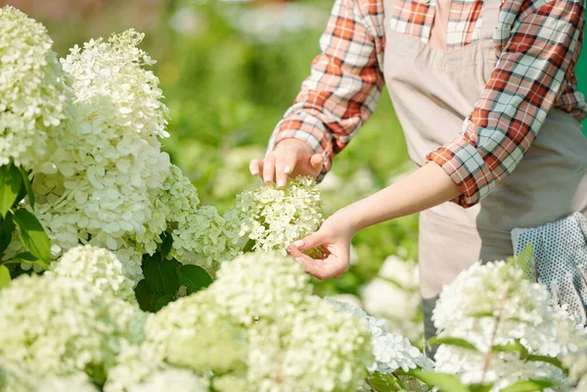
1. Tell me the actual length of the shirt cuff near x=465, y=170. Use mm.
~125 millimetres.
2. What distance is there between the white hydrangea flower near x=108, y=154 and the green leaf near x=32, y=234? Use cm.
~18.6 centimetres.
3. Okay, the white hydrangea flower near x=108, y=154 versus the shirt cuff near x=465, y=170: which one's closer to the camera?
The white hydrangea flower.
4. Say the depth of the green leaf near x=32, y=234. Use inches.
~67.9 inches.
